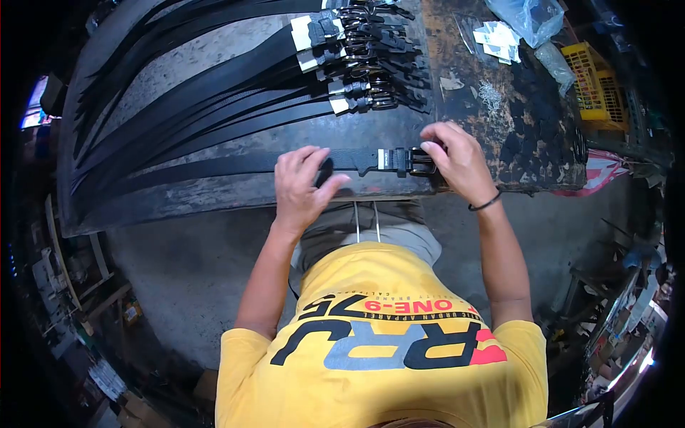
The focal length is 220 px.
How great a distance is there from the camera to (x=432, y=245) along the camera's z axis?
0.529 metres

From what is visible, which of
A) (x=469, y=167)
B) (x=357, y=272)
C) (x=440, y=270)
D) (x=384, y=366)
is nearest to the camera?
(x=384, y=366)

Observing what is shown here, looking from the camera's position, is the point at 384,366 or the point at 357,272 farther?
the point at 357,272

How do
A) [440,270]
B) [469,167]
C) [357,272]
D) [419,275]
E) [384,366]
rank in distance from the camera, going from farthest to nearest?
1. [440,270]
2. [357,272]
3. [419,275]
4. [469,167]
5. [384,366]

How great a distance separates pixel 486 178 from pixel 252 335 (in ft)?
1.275

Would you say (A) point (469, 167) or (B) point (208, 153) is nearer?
(A) point (469, 167)

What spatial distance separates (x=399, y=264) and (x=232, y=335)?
28.1 centimetres

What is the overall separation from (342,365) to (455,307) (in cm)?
15.3

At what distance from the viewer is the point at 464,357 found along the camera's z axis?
164mm

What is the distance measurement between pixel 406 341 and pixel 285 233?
233 mm

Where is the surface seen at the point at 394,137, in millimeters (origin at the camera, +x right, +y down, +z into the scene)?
(87, -142, 362)

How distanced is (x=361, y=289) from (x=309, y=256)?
27.8 cm

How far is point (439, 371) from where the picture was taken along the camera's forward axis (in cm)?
15.3

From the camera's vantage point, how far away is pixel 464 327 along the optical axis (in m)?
0.198

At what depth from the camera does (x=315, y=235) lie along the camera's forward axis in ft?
1.766

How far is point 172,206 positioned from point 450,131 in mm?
556

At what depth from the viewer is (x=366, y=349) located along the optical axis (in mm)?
184

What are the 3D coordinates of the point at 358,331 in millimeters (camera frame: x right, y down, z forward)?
(15, 117, 204)

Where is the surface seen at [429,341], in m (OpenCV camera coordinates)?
(0.088, 0.129, 0.189)

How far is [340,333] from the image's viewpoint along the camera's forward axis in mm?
203

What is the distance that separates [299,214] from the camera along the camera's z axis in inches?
12.79

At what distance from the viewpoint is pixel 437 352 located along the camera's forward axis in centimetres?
17.4
